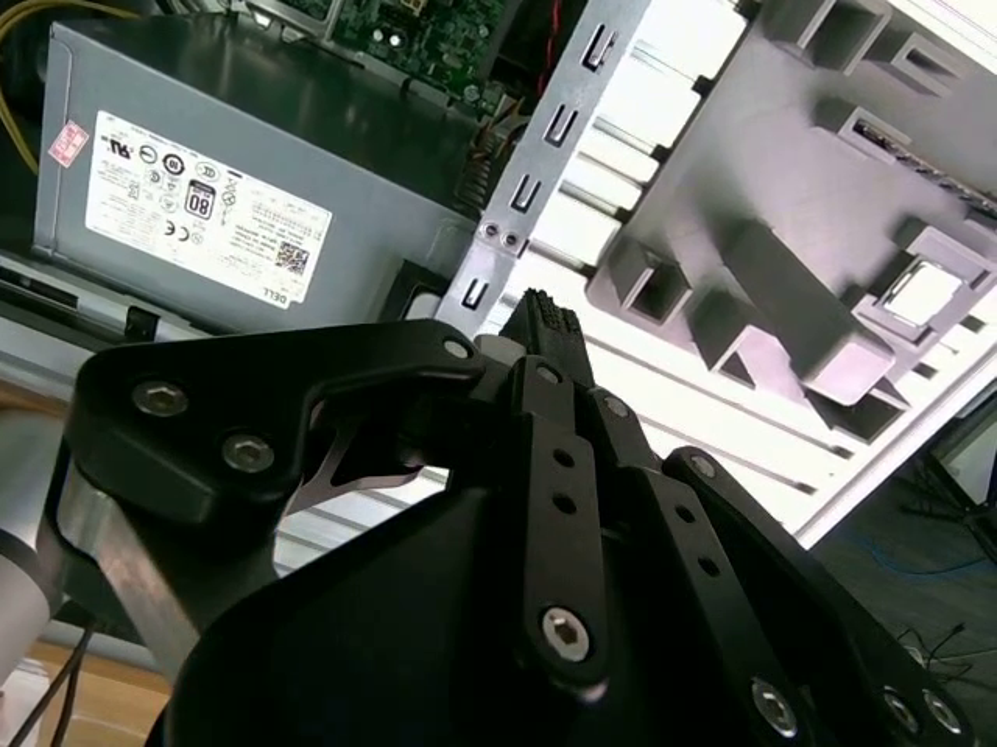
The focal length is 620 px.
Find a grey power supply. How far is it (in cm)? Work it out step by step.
Pixel: (240, 179)
Edge pixels: (42, 158), (457, 190)
Span in pixels = √((457 - 42)² + (190 - 158)²) = 416 px
Actual span ≈ 13.7 cm
Distance = focal length × actual span / span in pixels = 620 × 13.7 / 416 = 20.4 cm
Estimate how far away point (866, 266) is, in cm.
36.8
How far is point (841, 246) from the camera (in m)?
0.362
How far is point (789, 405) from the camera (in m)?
0.430
